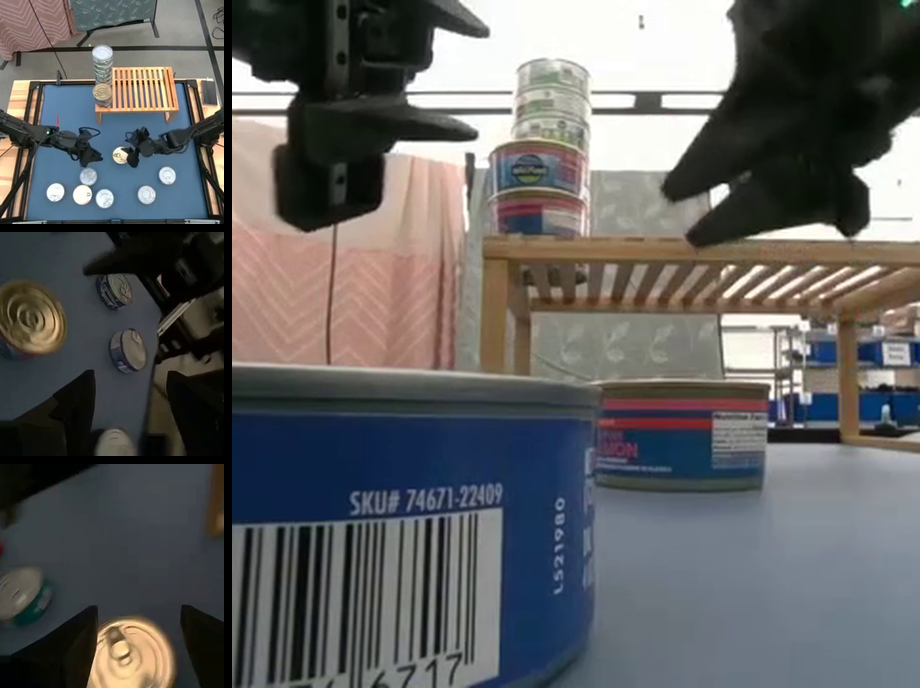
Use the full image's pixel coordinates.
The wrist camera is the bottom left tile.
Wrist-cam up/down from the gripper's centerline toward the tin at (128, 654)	down
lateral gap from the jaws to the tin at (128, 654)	left by 0.3 cm
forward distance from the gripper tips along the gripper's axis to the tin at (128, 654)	4.8 cm
